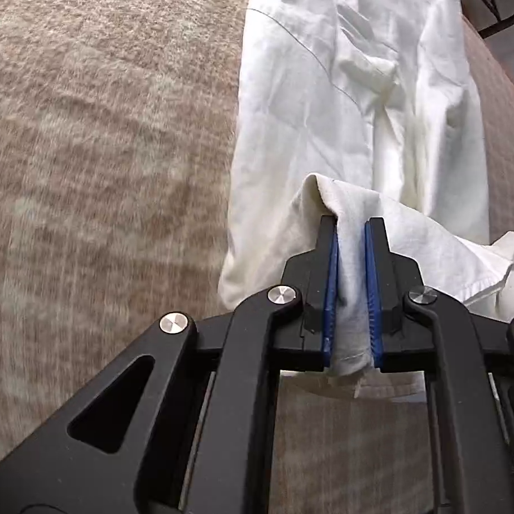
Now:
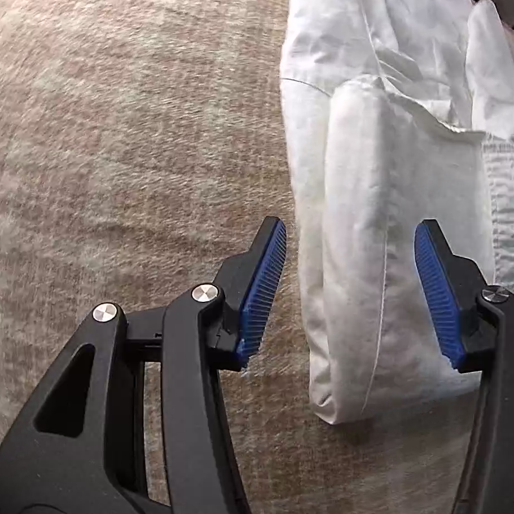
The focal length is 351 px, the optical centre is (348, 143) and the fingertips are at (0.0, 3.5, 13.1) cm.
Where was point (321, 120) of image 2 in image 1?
[276, 47]
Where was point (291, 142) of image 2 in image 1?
[245, 60]
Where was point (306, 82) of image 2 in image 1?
[269, 15]
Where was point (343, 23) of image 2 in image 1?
out of view
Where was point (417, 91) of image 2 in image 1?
[367, 47]
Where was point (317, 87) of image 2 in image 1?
[278, 21]
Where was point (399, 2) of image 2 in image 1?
out of view
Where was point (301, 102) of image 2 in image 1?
[261, 29]
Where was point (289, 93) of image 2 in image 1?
[252, 21]
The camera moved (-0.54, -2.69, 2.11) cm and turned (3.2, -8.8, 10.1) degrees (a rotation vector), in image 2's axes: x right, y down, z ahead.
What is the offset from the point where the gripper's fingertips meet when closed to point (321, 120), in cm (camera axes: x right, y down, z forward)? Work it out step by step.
Same point in image 1: (276, 47)
Lens distortion: too large to triangulate
Depth by eye ≈ 17.6 cm
Right of the camera = (x − centre x) × depth ÷ focal length = (321 − 348) × 17.6 ÷ 351 = -1.4 cm
Down from the camera = (y − centre y) × depth ÷ focal length = (120 − 143) × 17.6 ÷ 351 = -1.2 cm
Offset = (right, down, depth) − fingertips = (-1.4, -1.2, 17.6) − (0.0, 3.5, 13.1) = (-1.4, -4.7, 4.5) cm
Between the fingers? no
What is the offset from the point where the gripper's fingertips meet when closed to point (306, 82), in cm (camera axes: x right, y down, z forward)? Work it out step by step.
Same point in image 1: (269, 15)
Lens distortion: too large to triangulate
Depth by eye ≈ 18.7 cm
Right of the camera = (x − centre x) × depth ÷ focal length = (306 − 348) × 18.7 ÷ 351 = -2.2 cm
Down from the camera = (y − centre y) × depth ÷ focal length = (82 − 143) × 18.7 ÷ 351 = -3.2 cm
Offset = (right, down, depth) − fingertips = (-2.2, -3.2, 18.7) − (0.0, 3.5, 13.1) = (-2.2, -6.7, 5.6) cm
Between the fingers? no
